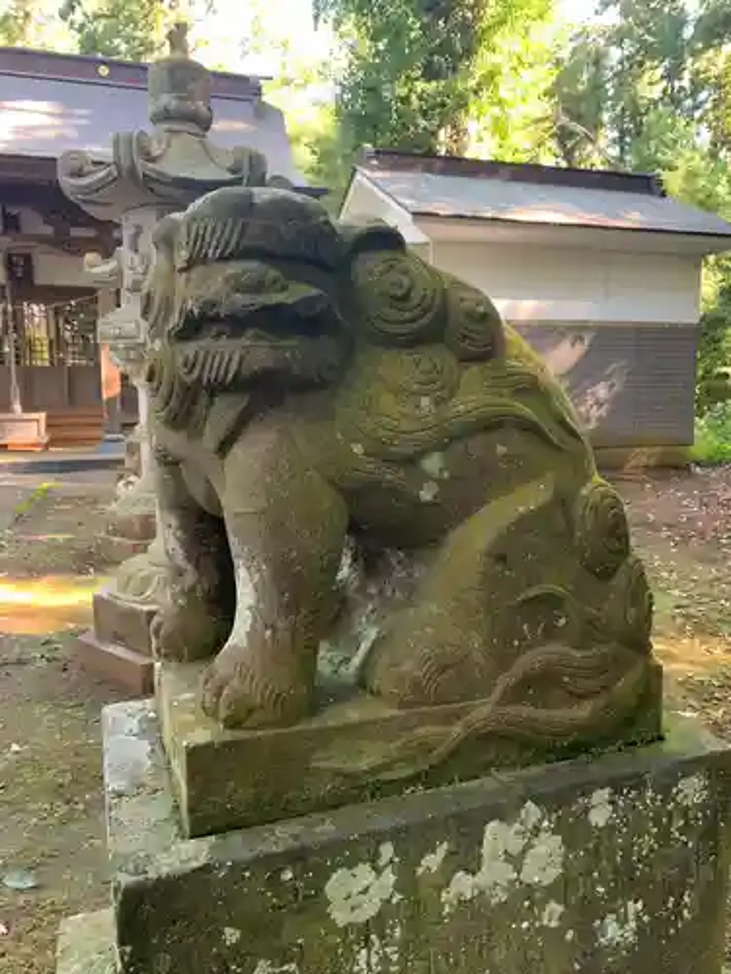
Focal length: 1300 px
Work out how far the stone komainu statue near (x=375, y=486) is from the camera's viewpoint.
Roughly 166.5 centimetres.
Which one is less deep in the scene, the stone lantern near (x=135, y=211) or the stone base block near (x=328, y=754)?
The stone base block is closer to the camera.
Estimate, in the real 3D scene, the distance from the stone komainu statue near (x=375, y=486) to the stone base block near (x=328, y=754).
Straight line: 34.2 centimetres.
